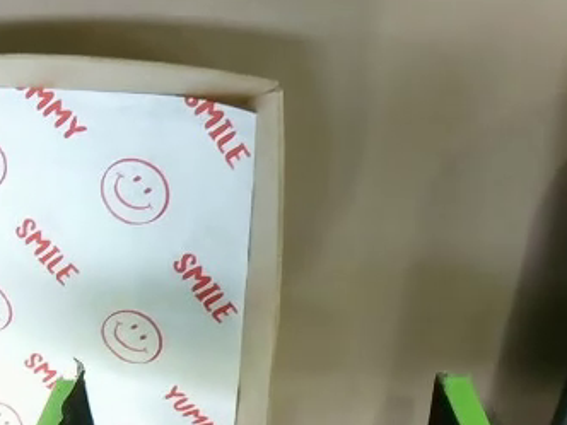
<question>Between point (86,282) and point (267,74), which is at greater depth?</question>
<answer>Seen from the camera, of point (86,282) and point (267,74) the further one is point (86,282).</answer>
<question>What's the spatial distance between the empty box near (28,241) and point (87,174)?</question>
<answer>Between the empty box near (28,241) and point (87,174), the distance is 2.8 cm.</answer>
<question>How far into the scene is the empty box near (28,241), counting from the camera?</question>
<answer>Relative to the camera, the empty box near (28,241) sits at a depth of 16.1 cm.</answer>
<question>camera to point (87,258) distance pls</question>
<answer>Judging by eye, point (87,258) is 16.2 cm from the camera.</answer>
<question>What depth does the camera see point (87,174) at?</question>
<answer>The depth of point (87,174) is 15.3 cm.</answer>
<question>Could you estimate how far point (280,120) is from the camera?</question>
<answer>The distance between the lens and point (280,120) is 14.1 cm.</answer>
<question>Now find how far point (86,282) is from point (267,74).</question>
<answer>The distance from point (267,74) to point (86,282) is 7.6 cm.</answer>
